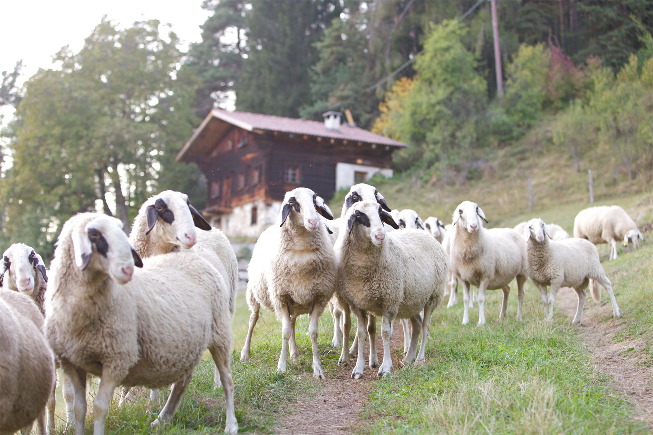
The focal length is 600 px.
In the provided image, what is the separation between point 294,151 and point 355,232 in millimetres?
25187

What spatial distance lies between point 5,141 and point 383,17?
26643 millimetres

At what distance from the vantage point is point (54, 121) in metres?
33.1

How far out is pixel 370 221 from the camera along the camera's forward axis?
22.7 feet

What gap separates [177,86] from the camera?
36781 mm

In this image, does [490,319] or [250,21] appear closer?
[490,319]

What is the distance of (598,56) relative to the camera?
3988 cm

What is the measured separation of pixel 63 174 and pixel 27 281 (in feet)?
95.4

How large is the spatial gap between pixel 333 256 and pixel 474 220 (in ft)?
12.5

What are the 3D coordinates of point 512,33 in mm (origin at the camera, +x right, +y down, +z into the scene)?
(12921, -12826, 42062)

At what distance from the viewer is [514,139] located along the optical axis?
36.5m

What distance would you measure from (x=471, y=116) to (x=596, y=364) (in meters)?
30.4

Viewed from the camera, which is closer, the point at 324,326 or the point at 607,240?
the point at 324,326

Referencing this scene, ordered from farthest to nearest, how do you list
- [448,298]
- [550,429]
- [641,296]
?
[448,298], [641,296], [550,429]

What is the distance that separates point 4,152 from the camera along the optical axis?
3947 centimetres

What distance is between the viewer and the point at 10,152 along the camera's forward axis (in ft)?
126

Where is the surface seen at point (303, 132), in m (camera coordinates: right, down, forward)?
(-1.20, -4.35, 30.98)

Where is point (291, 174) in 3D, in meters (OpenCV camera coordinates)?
(-1.86, -2.29, 32.19)

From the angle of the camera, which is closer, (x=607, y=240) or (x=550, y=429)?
(x=550, y=429)

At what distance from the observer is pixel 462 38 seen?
4069cm

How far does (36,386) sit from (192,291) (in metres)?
1.36

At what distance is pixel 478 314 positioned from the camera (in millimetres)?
11062

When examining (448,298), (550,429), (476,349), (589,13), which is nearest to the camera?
(550,429)
